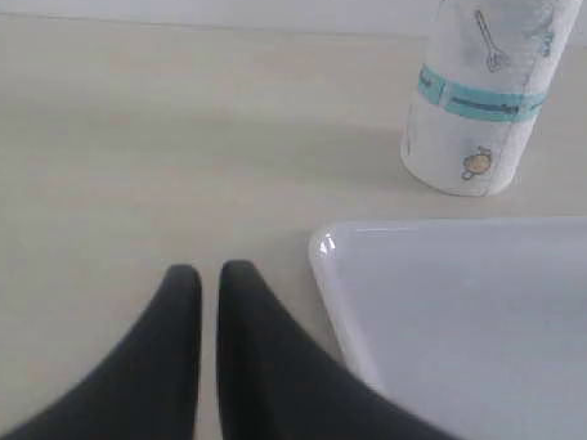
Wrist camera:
1. What is the up/down distance the TCP must travel in the tool frame to align with the roll (centimeters)?
0.6 up
2. Gripper needs to go left or right to reach the roll?
right
3. How far ahead of the fingertips, along the gripper's axis, is the roll (centimeters)?
29.1
